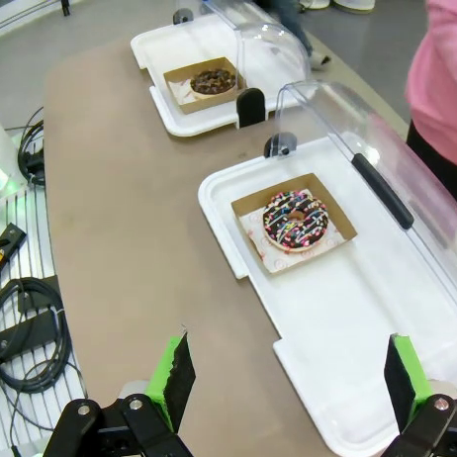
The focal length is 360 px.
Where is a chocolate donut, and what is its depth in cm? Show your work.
Pixel: (295, 217)
Opposite edges: (267, 205), (321, 237)
Size in pixels = sqrt((321 - 267)**2 + (237 - 205)**2) = 63 px
Real size ~ 8.9 cm
Depth = focal length * real size / size in pixels = 360 * 8.9 / 63 = 50.9 cm
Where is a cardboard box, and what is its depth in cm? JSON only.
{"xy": [178, 78], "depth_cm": 68.8}
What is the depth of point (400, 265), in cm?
51.5
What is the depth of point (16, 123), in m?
1.730
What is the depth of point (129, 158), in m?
0.594
